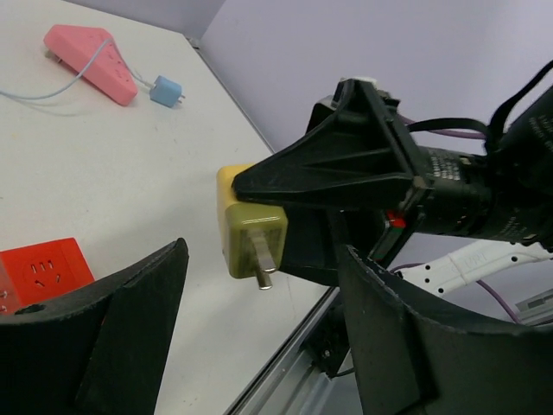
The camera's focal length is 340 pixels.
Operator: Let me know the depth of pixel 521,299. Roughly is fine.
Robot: approx. 71 centimeters
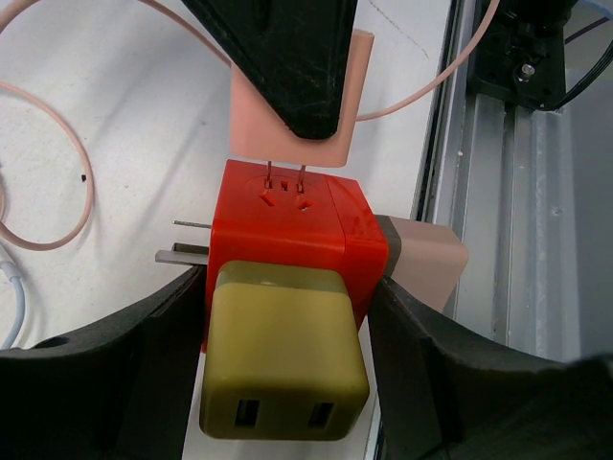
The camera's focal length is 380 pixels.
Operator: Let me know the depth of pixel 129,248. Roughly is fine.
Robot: approx. 19 centimeters
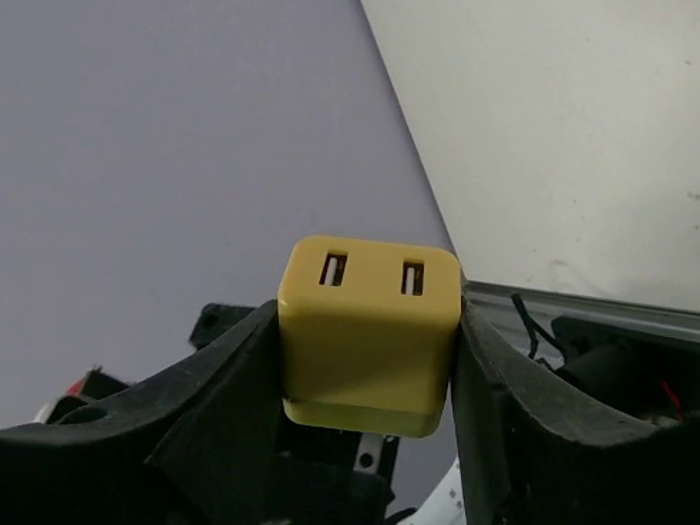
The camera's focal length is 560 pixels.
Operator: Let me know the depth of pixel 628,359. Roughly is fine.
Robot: approx. 42 centimeters
